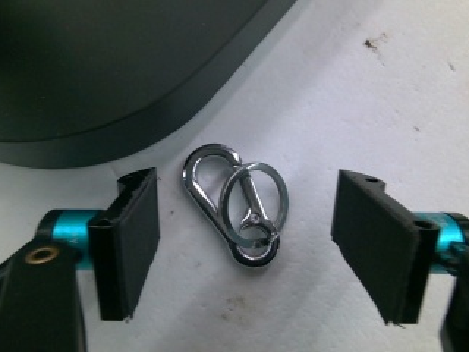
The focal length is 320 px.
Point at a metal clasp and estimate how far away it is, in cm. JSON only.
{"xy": [257, 220], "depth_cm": 11.5}
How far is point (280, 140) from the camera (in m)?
0.13
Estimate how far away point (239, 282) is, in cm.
11.4
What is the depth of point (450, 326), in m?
0.06
